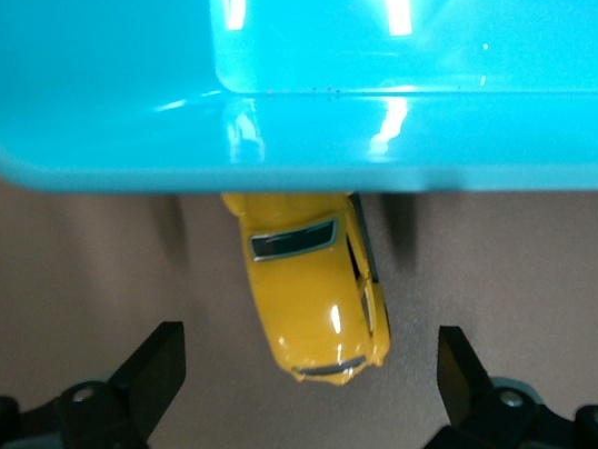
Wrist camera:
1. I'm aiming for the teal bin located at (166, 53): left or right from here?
Left.
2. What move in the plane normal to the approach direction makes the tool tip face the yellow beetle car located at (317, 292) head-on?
Right 0.1in, up 1.1in.
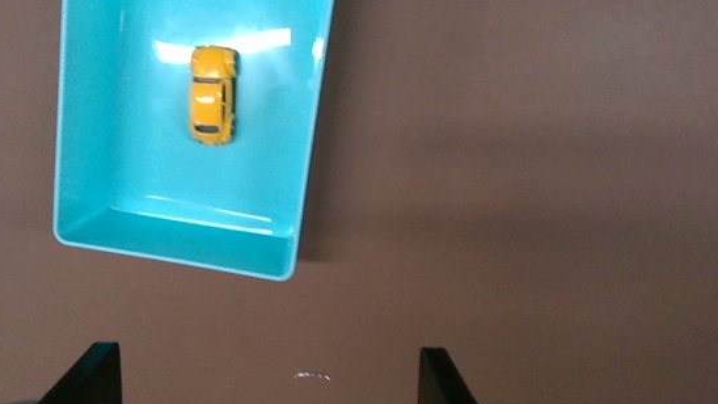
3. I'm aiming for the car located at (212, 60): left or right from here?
Left.
